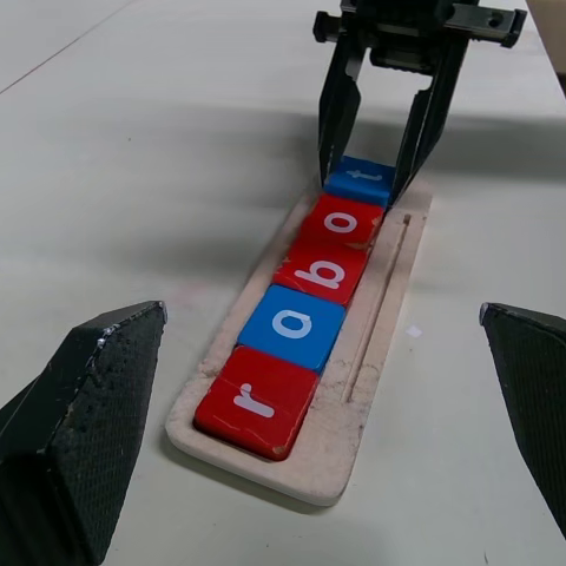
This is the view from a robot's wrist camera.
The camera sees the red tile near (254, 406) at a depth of 14.9 centimetres.
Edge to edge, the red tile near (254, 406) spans 3.2 centimetres.
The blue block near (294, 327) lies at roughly 17.2 centimetres from the camera.
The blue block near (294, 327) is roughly 3.2 centimetres across.
